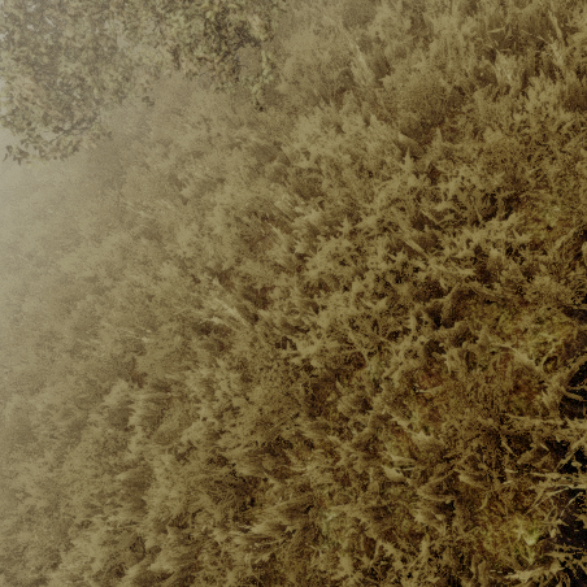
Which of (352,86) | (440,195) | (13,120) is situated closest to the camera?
(440,195)

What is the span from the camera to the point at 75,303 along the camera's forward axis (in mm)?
6580

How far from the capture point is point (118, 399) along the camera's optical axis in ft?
16.3

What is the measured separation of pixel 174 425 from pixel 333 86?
4.22 m

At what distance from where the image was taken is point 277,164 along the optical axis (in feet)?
16.0

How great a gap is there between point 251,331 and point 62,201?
21.7 ft

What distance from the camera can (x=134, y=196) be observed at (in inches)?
260

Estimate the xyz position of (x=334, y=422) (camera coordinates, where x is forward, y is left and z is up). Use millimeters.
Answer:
(3334, -347, -1064)

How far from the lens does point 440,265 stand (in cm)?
268

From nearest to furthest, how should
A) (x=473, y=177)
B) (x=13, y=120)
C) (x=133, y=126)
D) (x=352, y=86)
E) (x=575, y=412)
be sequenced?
(x=575, y=412), (x=473, y=177), (x=352, y=86), (x=13, y=120), (x=133, y=126)

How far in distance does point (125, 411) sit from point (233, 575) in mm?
2861

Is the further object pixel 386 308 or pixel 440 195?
pixel 440 195

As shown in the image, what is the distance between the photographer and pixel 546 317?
2.66 meters

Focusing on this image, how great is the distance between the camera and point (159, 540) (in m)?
4.03

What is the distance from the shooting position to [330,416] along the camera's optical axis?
3.46 meters

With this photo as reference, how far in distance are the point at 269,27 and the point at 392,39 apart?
1.32 meters

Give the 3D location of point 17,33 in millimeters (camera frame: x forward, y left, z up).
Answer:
(5912, 3461, 3292)

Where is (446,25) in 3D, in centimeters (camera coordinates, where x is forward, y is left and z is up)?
(339, -126, 218)

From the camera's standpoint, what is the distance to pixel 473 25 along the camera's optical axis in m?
3.32

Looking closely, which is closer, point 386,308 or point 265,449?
point 386,308

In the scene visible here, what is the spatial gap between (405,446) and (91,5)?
5.88 metres

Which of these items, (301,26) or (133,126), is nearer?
(301,26)

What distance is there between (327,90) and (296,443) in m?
3.85
